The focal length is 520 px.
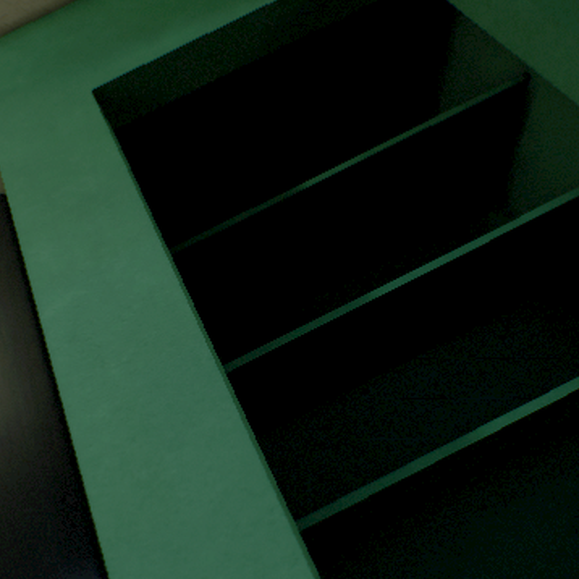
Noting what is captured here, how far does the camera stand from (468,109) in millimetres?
1443

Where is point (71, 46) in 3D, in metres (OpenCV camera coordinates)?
(-0.57, -0.62, 1.38)

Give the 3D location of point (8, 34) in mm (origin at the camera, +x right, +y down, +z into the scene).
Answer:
(-783, -693, 1460)

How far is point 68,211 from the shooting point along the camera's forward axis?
1067mm

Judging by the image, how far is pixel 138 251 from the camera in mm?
982

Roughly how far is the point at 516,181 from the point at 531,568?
1112 mm

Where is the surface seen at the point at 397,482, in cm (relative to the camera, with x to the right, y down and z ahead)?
(20, 37, 97)

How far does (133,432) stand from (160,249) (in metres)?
0.35

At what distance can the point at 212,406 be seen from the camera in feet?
2.60

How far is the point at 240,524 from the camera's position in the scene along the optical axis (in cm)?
69

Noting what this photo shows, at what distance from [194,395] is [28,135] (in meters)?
0.81

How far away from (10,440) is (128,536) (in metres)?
0.34

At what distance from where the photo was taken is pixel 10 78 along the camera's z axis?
135 centimetres

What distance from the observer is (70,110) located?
4.07 ft

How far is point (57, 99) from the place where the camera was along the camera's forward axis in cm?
127

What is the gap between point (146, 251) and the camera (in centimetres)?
98

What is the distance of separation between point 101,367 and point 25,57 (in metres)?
0.99

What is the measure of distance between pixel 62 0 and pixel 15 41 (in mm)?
171
